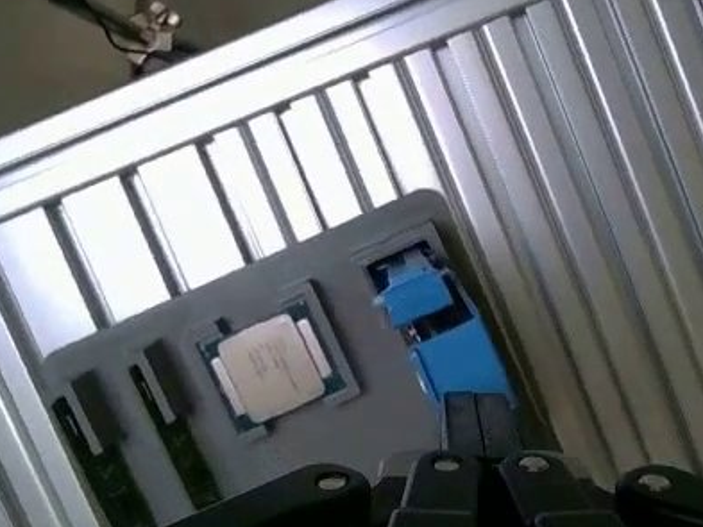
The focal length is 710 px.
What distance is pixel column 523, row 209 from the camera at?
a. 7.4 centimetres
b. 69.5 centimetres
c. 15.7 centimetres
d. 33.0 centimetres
d. 33.0 centimetres
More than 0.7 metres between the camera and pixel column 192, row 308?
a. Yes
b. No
b. No
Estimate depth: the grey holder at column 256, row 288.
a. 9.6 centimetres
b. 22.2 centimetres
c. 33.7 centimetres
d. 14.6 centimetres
c. 33.7 centimetres
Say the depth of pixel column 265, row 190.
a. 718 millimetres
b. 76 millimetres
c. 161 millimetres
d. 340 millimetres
d. 340 millimetres
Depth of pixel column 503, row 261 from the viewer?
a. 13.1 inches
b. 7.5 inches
a. 13.1 inches
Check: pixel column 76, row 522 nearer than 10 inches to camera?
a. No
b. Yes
a. No
